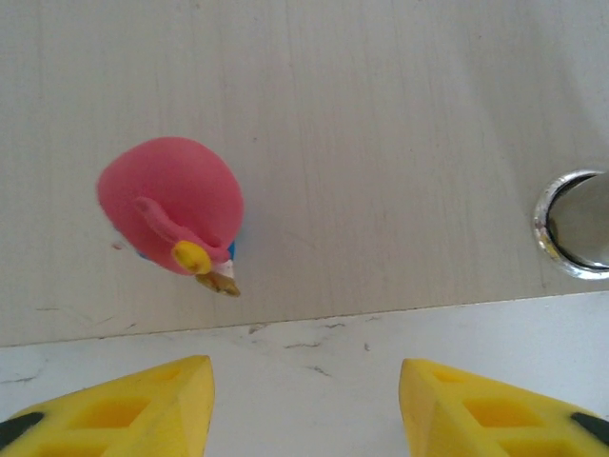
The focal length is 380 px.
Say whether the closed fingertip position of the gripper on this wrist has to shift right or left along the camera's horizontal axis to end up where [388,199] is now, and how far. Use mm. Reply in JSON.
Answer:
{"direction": "right", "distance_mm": 24}

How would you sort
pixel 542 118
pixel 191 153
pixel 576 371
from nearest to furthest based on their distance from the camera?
pixel 191 153, pixel 542 118, pixel 576 371

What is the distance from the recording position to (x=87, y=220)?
0.11m

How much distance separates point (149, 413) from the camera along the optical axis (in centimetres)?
6.4

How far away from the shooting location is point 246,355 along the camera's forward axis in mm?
172

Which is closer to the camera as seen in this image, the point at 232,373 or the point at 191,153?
the point at 191,153

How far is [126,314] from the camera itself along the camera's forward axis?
111 millimetres

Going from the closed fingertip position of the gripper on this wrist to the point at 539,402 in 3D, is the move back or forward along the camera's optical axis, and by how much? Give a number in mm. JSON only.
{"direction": "back", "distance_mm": 26}

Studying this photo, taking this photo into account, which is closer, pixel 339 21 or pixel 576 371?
pixel 339 21

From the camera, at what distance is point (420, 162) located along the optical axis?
0.11 metres

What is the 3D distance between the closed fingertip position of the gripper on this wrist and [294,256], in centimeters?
3.3

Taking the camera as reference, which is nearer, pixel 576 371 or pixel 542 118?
pixel 542 118

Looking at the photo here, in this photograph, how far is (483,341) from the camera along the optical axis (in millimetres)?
167

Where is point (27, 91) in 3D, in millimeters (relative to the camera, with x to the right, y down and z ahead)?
(-87, -44, 116)

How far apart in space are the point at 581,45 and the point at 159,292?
0.14m

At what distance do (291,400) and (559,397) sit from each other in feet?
0.39

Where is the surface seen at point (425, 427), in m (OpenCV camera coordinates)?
(0.024, 0.039, 0.075)

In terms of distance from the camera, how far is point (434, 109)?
0.11 m

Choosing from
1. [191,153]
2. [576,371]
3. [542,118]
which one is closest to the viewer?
[191,153]

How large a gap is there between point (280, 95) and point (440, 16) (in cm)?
5.3

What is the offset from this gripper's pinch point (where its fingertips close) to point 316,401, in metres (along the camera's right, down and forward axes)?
(0.005, 0.041, 0.076)

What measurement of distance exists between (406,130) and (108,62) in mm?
94

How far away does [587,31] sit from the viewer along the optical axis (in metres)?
0.11

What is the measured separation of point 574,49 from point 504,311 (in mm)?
108

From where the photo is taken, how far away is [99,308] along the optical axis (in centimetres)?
11.1

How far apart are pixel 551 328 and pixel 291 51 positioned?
0.16 m

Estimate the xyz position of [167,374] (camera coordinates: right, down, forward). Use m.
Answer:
(-0.029, 0.031, 0.080)
